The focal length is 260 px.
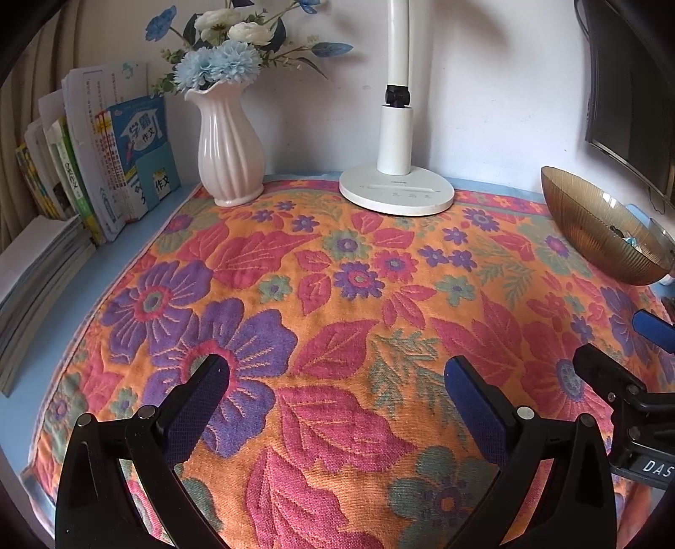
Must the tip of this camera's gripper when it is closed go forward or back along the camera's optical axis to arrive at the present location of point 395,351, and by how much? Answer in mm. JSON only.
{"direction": "forward", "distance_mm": 25}

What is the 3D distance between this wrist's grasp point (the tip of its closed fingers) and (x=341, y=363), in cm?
2.5

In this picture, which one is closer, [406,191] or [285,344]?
[285,344]

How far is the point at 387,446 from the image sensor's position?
112mm

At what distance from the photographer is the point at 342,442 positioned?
0.114 m

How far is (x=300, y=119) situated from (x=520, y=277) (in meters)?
0.393

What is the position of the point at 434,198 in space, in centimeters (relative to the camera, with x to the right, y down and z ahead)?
(12.2, -10.1, 28.8)

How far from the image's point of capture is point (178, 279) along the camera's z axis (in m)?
0.206

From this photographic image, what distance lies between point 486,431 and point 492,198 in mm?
362

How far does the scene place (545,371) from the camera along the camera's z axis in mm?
129

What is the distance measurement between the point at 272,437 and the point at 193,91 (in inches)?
13.32

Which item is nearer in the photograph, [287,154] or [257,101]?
[257,101]

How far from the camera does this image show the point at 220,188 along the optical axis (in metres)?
0.299

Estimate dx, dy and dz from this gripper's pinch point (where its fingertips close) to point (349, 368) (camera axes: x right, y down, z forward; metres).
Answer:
(0.010, 0.017, 0.018)

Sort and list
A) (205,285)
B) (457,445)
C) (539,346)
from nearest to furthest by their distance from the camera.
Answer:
(457,445) → (539,346) → (205,285)

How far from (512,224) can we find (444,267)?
160 millimetres

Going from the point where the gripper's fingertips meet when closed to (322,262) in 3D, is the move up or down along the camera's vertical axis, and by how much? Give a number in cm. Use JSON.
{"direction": "up", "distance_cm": 5.1}

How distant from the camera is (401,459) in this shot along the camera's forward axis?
0.347 feet

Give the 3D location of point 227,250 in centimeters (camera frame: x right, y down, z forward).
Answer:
(-10.4, -3.0, 23.6)

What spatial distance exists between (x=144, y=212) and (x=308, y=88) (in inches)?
13.80

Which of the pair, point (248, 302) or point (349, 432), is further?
point (248, 302)

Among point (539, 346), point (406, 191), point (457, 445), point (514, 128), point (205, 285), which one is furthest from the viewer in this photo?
point (514, 128)

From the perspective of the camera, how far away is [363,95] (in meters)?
0.337

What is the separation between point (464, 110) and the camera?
1.084 ft

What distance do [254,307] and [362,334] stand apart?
0.081 m

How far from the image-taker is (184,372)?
13.9cm

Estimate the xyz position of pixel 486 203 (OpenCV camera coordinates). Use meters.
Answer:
(0.217, -0.111, 0.313)
